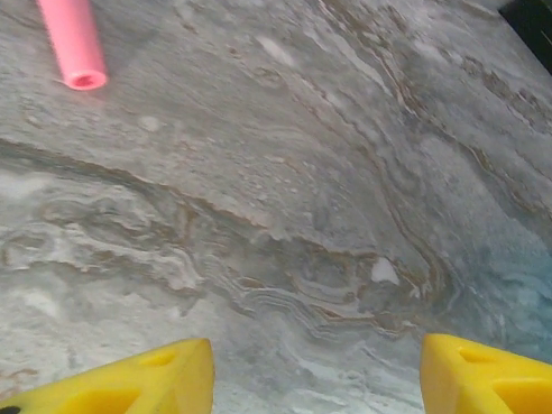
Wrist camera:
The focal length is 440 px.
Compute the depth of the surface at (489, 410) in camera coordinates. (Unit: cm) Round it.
The surface at (489, 410) sits about 6 cm away.
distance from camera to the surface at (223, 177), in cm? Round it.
Looks like 28 cm.
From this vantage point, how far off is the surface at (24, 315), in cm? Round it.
About 22 cm.
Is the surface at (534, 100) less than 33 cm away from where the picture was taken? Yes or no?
no
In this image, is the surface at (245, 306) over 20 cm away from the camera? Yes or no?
yes
